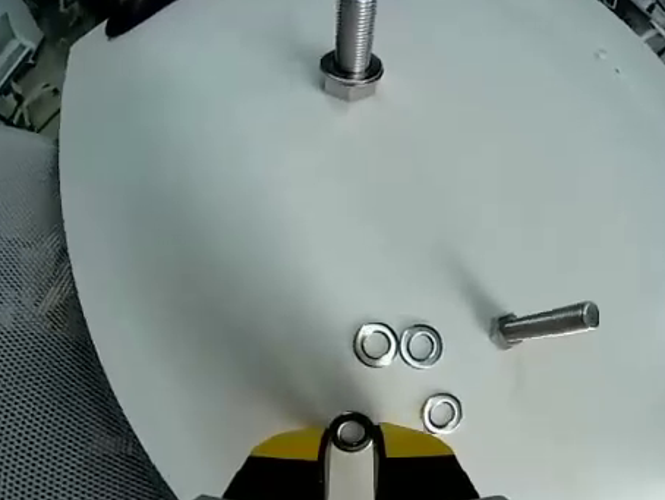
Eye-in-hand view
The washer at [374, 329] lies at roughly 13.2 centimetres from the camera.
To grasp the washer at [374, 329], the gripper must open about 1.9 centimetres.
